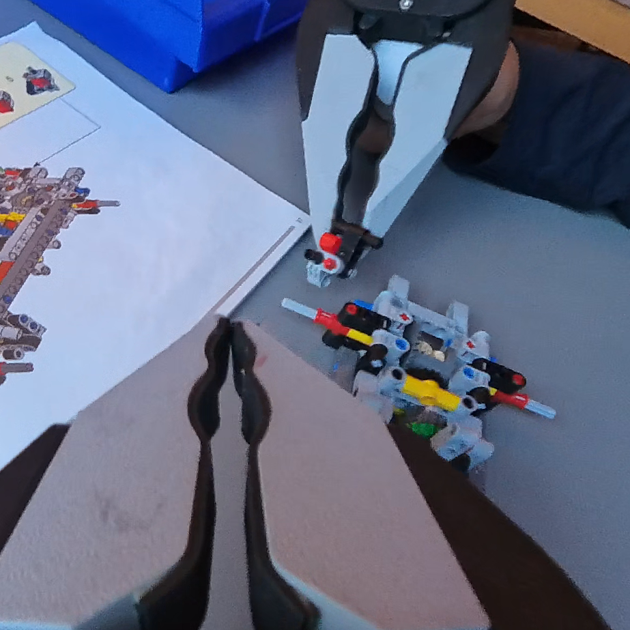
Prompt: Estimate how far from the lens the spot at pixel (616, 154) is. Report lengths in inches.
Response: 15.7 in

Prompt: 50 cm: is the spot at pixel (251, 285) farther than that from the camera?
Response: no

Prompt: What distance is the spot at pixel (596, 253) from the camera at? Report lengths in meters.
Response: 0.397 m

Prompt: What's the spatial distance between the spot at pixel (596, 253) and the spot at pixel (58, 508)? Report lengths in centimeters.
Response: 39.5 cm

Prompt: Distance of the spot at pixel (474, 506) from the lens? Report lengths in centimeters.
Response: 8.2 cm

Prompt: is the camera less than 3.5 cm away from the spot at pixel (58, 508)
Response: no

